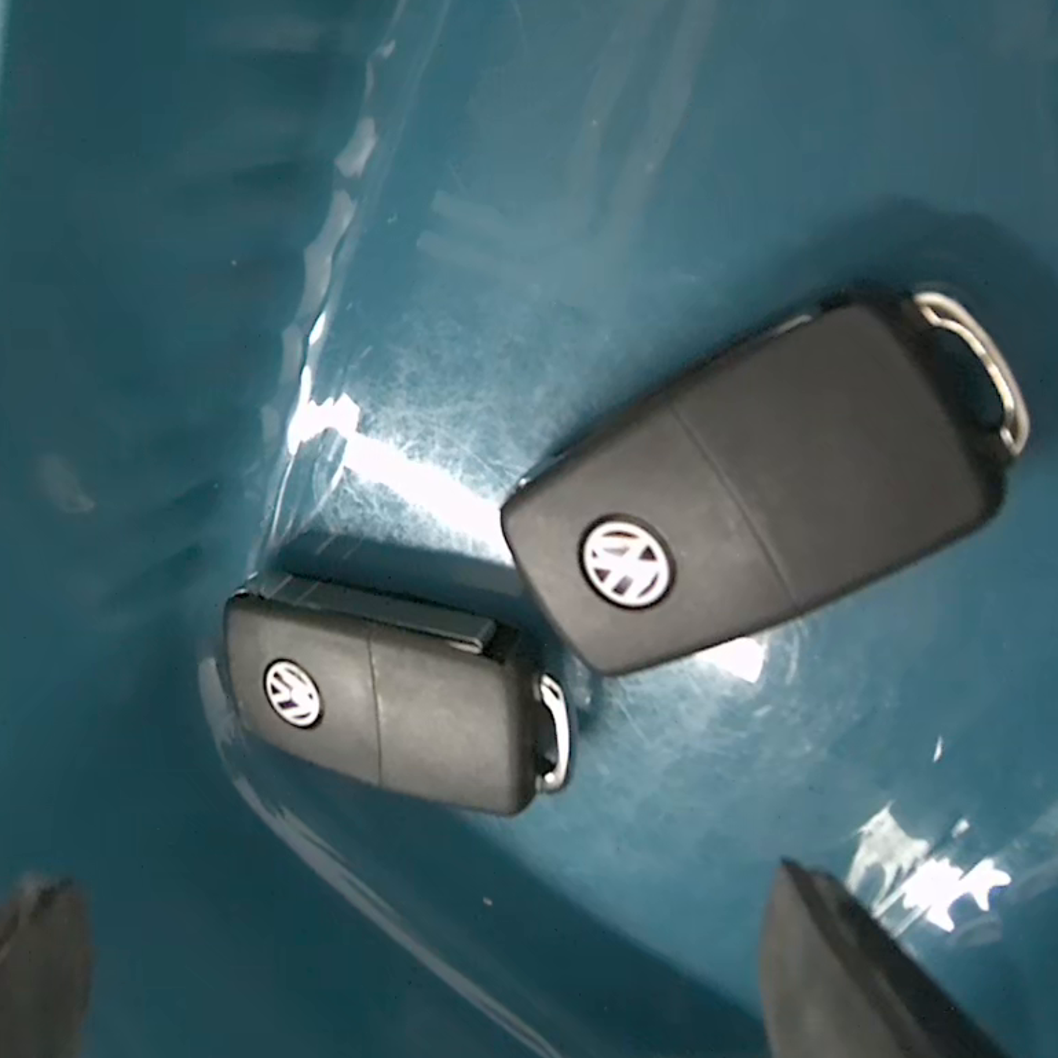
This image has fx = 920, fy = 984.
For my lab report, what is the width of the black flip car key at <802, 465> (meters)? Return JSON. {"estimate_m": 0.033}
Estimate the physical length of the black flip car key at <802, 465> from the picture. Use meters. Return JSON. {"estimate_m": 0.069}
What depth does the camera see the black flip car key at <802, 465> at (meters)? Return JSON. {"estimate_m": 0.117}
